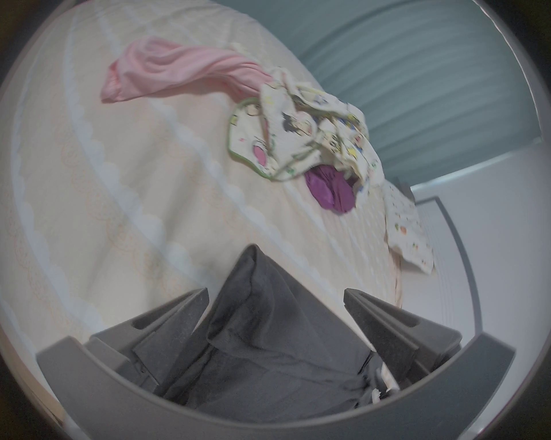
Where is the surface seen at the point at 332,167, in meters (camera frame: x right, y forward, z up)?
(0.092, 0.222, 0.085)

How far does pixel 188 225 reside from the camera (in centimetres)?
10.9

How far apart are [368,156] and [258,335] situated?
1.009 ft

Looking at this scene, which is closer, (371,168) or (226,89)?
(226,89)

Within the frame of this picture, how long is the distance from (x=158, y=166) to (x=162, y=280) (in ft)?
0.292

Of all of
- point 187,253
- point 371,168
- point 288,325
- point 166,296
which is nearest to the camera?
point 166,296

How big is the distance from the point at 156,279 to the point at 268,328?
0.327 feet

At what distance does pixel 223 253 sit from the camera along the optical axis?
12.5 cm

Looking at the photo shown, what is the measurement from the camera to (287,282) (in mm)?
152

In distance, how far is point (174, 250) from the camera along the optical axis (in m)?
0.098

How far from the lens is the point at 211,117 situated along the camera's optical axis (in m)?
0.143

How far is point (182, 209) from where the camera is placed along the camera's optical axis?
108 mm

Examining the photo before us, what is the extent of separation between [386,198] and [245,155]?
96.3 centimetres

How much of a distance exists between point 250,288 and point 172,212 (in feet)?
0.287

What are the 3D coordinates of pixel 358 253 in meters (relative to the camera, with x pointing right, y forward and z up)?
(0.199, 0.324, -0.080)

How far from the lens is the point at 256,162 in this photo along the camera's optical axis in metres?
0.167

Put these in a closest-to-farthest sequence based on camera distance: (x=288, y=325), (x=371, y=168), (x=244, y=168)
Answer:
(x=288, y=325), (x=244, y=168), (x=371, y=168)

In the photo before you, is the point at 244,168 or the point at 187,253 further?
the point at 244,168

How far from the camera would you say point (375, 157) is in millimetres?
237

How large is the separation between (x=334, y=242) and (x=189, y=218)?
9.01 inches

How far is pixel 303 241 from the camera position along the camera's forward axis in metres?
0.197

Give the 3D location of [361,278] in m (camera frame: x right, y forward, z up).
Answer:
(0.206, 0.310, -0.139)

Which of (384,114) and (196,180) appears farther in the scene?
(384,114)
